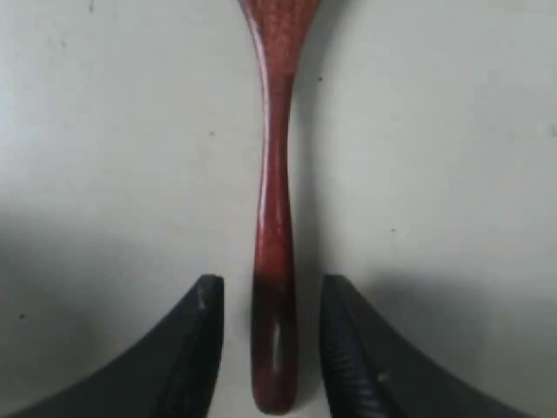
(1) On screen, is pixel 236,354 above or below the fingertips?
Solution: Below
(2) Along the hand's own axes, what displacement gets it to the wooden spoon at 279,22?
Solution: 0.1 inches right, 2.9 inches up, 1.1 inches forward
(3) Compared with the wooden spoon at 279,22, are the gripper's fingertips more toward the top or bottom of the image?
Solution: Bottom
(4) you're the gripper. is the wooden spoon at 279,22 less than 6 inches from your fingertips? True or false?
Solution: True
